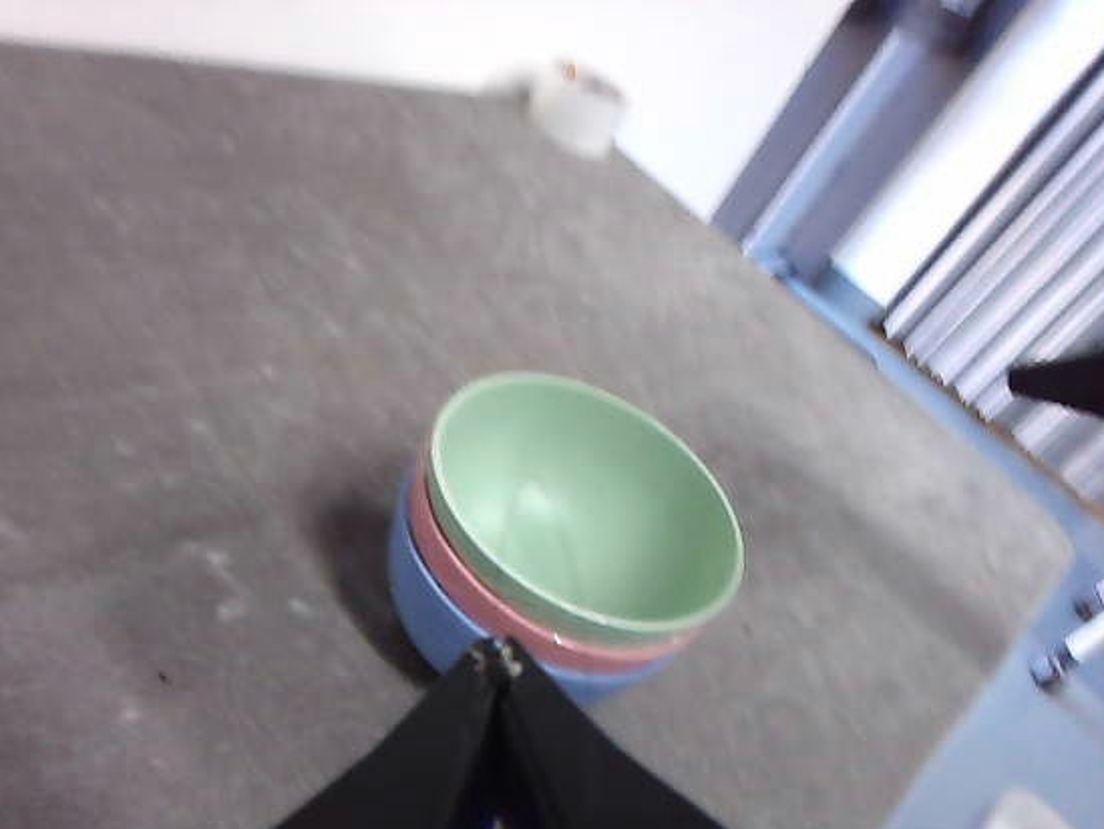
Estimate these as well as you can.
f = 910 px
From this photo, how wide is the small white roll? (in meters) No need to be exact.
Answer:
~0.12 meters
From where this photo was taken, how far away is the green bowl at x=584, y=502? (in meters) No need to be exact.
Answer:
~0.49 meters
the depth at the red bowl at x=455, y=570? (in meters) No need to be exact.
Answer:
~0.36 meters
